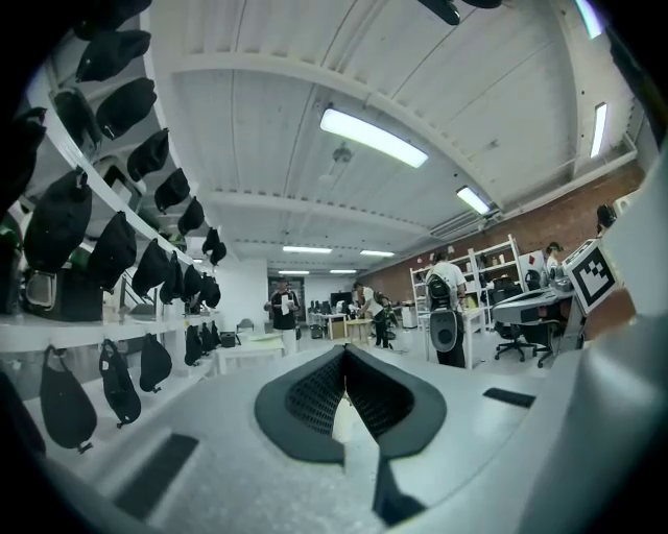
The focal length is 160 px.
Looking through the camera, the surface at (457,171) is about 1.91 m away.
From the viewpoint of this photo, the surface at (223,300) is 4.07 m away.
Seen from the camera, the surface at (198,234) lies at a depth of 1.23 m.
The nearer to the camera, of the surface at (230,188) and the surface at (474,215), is the surface at (230,188).
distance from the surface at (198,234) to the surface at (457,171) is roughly 3.51 m
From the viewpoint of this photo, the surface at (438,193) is 2.48 m away.
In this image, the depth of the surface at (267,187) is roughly 2.18 m.
